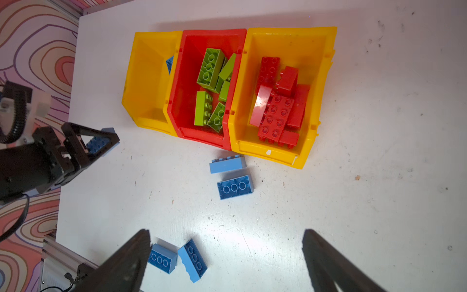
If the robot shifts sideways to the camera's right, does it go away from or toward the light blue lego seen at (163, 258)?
Away from.
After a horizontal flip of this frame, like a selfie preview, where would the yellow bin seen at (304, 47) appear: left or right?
Left.
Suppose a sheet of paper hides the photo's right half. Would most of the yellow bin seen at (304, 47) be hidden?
Yes.
